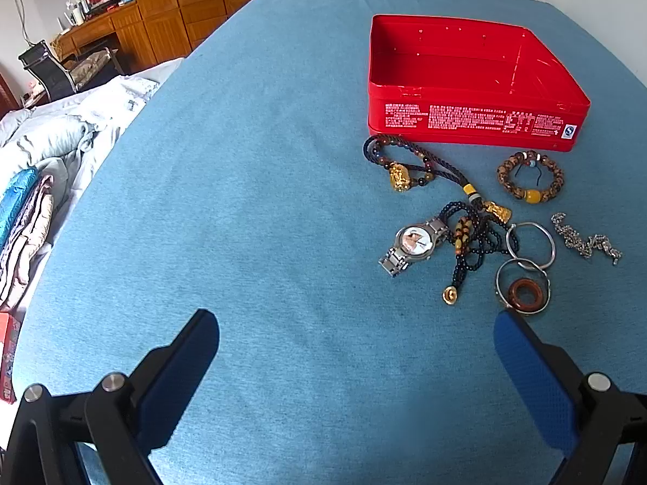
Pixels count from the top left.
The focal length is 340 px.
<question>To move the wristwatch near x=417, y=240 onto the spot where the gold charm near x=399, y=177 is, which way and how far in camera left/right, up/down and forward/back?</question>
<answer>Left 0.007 meters, up 0.054 meters and forward 0.050 meters.</answer>
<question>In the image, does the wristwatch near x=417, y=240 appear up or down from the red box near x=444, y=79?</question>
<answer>Down.</answer>
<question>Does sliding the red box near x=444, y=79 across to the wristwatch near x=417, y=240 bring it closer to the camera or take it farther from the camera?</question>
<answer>Closer.</answer>
